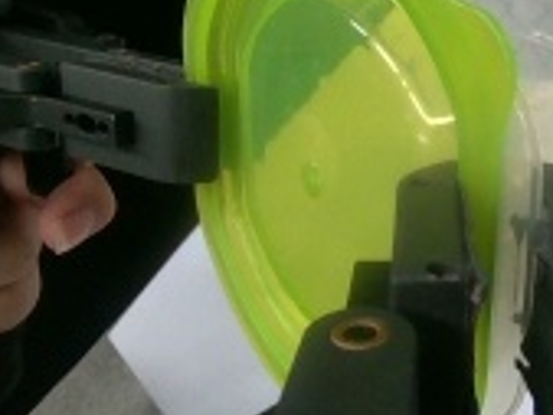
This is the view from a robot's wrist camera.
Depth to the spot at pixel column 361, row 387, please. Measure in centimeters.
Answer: From the viewpoint of this photo, the spot at pixel column 361, row 387 is 6.2 centimeters away.
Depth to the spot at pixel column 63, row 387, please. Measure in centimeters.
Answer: From the viewpoint of this photo, the spot at pixel column 63, row 387 is 160.5 centimeters away.
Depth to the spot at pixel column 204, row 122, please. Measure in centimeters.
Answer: From the viewpoint of this photo, the spot at pixel column 204, row 122 is 18.2 centimeters away.
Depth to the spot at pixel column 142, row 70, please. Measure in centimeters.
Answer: From the viewpoint of this photo, the spot at pixel column 142, row 70 is 18.9 centimeters away.
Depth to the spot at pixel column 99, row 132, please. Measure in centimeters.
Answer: From the viewpoint of this photo, the spot at pixel column 99, row 132 is 17.7 centimeters away.
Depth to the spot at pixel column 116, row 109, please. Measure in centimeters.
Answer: From the viewpoint of this photo, the spot at pixel column 116, row 109 is 17.5 centimeters away.
